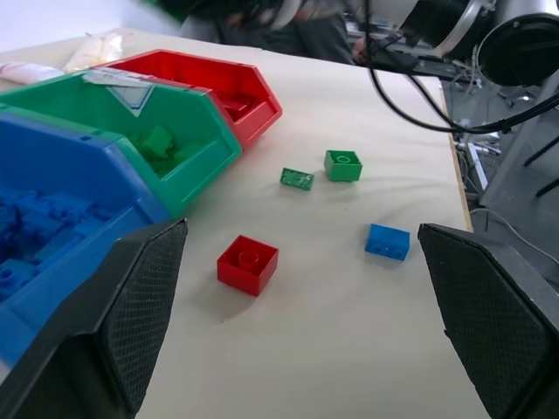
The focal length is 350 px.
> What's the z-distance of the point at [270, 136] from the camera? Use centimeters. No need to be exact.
Around 42 cm.
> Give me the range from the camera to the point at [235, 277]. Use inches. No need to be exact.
I'd estimate 9 in.
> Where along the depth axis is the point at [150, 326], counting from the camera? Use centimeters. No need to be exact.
The camera is 7 cm from the point at [150, 326].
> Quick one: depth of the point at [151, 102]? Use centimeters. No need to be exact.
32 cm, roughly.
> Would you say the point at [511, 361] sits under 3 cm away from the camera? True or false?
false
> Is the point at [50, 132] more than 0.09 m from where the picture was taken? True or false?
true
